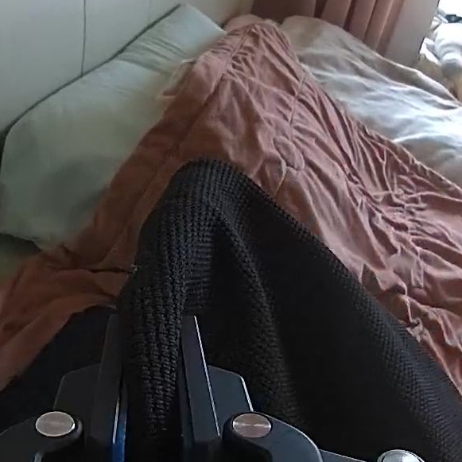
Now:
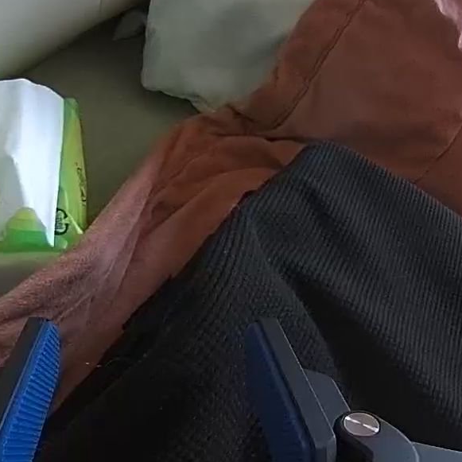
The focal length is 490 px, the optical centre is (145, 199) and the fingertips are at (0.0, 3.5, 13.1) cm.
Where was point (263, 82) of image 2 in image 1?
[87, 226]
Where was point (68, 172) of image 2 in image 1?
out of view
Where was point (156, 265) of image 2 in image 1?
[6, 369]
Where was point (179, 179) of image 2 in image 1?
[23, 304]
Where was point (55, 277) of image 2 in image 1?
out of view
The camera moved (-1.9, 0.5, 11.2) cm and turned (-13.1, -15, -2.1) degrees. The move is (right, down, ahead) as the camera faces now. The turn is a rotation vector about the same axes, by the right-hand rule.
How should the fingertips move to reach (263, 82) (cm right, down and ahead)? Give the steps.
Same point in image 1: (87, 226)
Lens distortion: too large to triangulate
Depth ≈ 34.8 cm
Right of the camera ≈ 8.8 cm
Down from the camera ≈ -8.7 cm
Offset = (right, down, depth) - fingertips = (8.8, -8.7, 34.8) - (0.0, 3.5, 13.1) = (8.8, -12.2, 21.7) cm
Between the fingers? no
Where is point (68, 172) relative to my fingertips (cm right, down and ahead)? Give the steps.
Same point in image 1: out of view, so can't triangulate
Depth ≈ 26.9 cm
Right of the camera = (x - centre x) * depth / focal length = (68 - 145) * 26.9 / 490 = -4.2 cm
Down from the camera = (y - centre y) * depth / focal length = (172 - 199) * 26.9 / 490 = -1.5 cm
Offset = (right, down, depth) - fingertips = (-4.2, -1.5, 26.9) - (0.0, 3.5, 13.1) = (-4.2, -5.0, 13.8) cm
Between the fingers? no
